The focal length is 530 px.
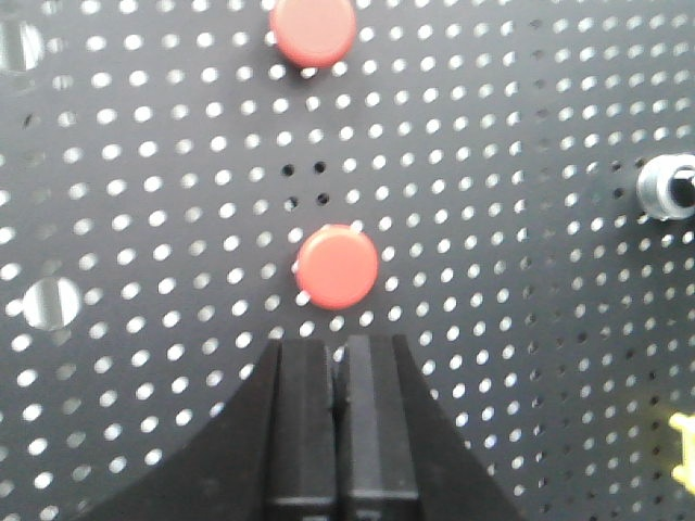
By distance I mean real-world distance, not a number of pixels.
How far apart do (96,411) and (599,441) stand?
27.6cm

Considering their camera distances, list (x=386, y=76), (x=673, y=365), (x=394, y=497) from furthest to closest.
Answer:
(x=673, y=365), (x=386, y=76), (x=394, y=497)

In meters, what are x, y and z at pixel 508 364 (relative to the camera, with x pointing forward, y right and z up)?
(0.298, 0.095, -0.070)

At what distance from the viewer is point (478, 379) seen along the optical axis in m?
0.29

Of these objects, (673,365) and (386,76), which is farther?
(673,365)

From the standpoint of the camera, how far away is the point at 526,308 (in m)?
0.30

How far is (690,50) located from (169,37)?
29.1 centimetres

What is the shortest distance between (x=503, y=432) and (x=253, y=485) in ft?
0.87

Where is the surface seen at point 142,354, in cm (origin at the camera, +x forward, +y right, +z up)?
(24.9, -8.9, -5.4)

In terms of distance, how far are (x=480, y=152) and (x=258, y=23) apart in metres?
0.13

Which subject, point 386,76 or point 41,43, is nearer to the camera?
point 41,43

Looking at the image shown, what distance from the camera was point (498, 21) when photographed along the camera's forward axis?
0.28m

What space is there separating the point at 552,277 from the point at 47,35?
0.28m

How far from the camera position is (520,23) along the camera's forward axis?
28.7cm

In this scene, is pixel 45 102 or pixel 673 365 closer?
pixel 45 102

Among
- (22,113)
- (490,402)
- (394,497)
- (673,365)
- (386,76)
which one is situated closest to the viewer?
(394,497)

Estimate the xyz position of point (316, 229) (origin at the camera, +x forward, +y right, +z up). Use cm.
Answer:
(26.4, -1.0, 0.4)

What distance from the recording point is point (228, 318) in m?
0.26

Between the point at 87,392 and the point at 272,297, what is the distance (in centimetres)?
9.2

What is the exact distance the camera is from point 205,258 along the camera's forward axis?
0.833 ft

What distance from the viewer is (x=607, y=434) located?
319 millimetres

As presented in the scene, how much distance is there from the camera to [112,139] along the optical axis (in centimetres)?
24.2

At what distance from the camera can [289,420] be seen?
8.8cm
